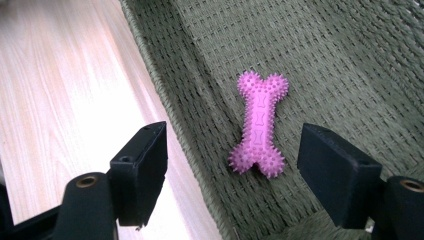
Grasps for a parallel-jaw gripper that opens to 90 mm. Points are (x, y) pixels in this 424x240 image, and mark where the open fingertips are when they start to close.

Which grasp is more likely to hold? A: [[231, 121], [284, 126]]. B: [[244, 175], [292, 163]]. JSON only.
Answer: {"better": "A", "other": "finger_hits_object"}

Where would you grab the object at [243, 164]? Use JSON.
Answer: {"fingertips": [[234, 122], [280, 127]]}

